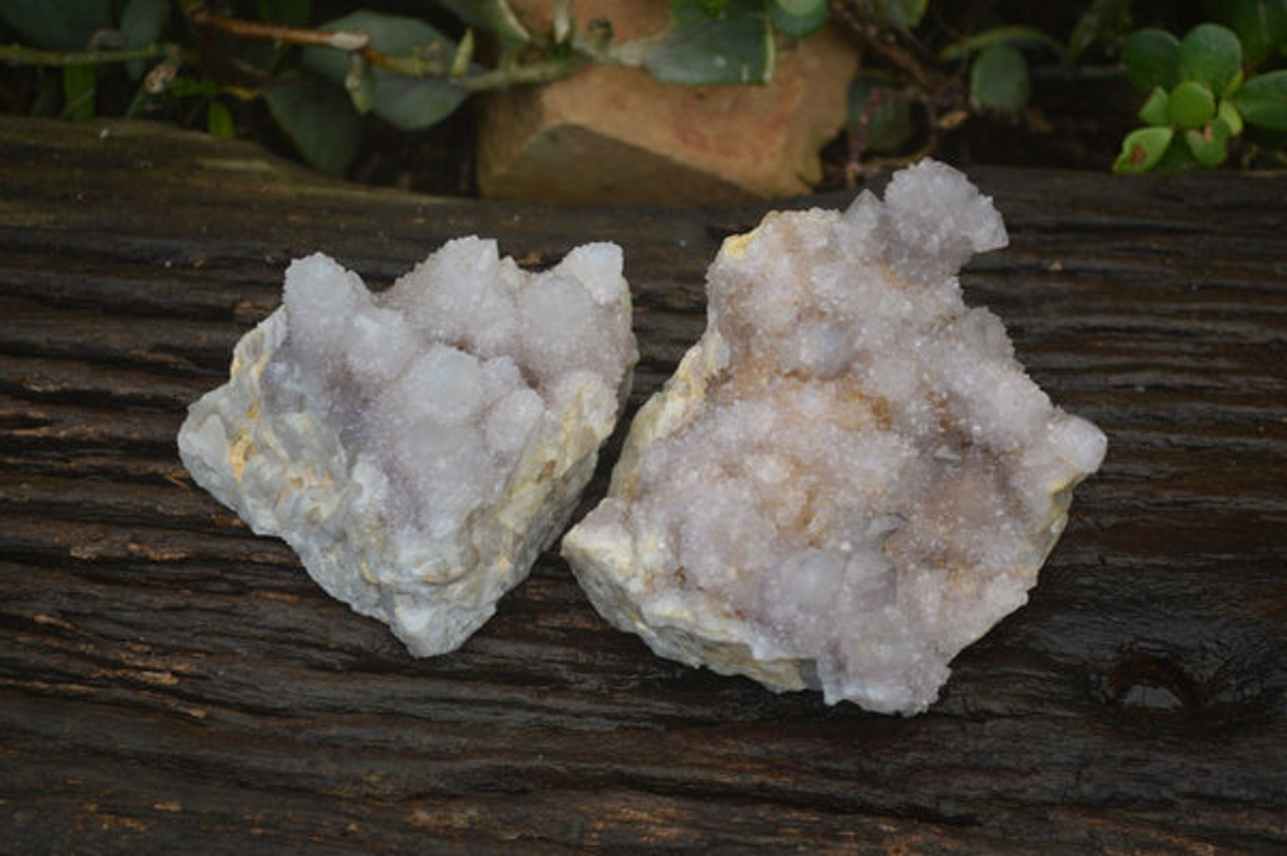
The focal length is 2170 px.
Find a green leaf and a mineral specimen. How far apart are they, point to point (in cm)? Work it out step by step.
Green leaf: at (389, 84), depth ≈ 60.6 cm
Mineral specimen: at (837, 462), depth ≈ 48.3 cm
Offset in the image plane ≈ 15.4 cm
Depth offset = 60.6 - 48.3 = 12.3 cm
Straight-line distance = sqrt(offset in the image plane^2 + depth offset^2) = sqrt(15.4^2 + 12.3^2) = 19.7 cm
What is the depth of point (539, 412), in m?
0.481
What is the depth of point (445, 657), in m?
0.508
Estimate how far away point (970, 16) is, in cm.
65.5
